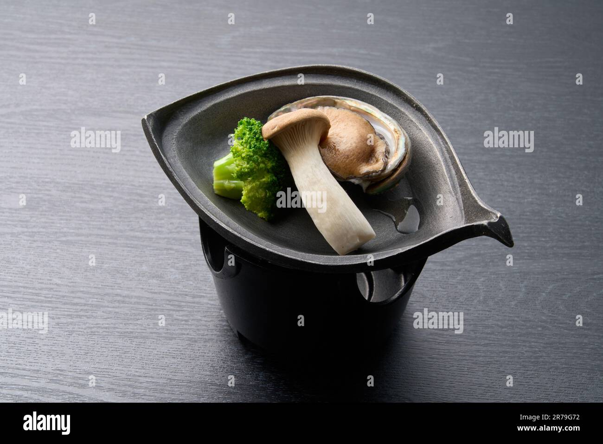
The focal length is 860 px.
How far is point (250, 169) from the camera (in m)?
0.495
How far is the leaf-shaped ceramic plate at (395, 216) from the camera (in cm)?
50.2
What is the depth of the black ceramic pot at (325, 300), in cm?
52.3
